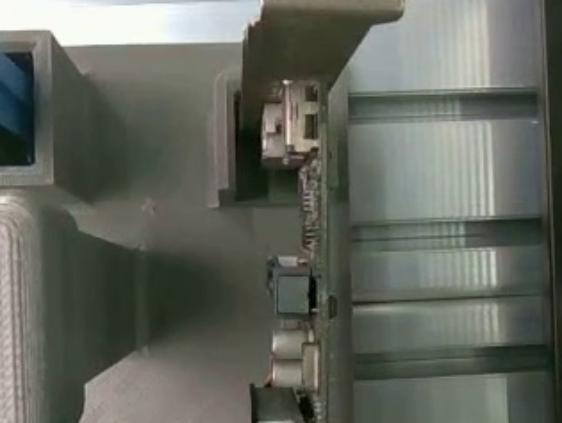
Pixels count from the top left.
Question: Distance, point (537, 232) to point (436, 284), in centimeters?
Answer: 3.6 centimeters

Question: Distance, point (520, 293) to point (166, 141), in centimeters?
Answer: 11.8 centimeters

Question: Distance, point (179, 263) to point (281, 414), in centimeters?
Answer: 8.3 centimeters

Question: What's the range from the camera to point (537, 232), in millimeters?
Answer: 222 millimeters

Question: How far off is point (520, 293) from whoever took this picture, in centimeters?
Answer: 22.0 centimeters

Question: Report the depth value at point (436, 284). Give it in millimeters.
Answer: 220 millimeters

